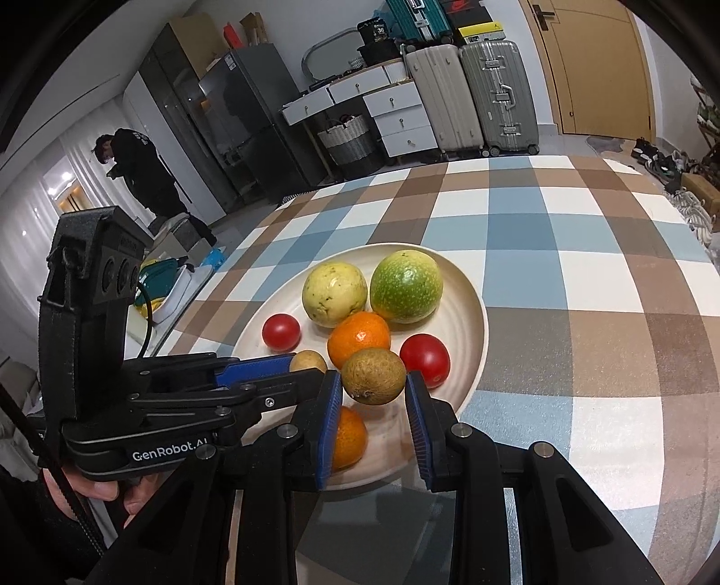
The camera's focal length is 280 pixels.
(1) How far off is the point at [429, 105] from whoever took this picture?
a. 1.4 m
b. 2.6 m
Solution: a. 1.4 m
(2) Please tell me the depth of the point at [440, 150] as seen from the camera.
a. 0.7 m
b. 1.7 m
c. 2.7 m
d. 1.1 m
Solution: b. 1.7 m
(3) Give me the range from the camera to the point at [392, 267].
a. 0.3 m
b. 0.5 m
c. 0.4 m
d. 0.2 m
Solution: d. 0.2 m
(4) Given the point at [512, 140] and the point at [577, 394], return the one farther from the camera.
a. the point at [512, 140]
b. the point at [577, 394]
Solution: a. the point at [512, 140]
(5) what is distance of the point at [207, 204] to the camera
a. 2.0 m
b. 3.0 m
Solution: b. 3.0 m
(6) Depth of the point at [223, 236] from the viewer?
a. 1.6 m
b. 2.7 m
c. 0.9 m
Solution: b. 2.7 m
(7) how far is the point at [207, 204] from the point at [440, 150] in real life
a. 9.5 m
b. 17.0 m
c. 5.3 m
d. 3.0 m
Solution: d. 3.0 m
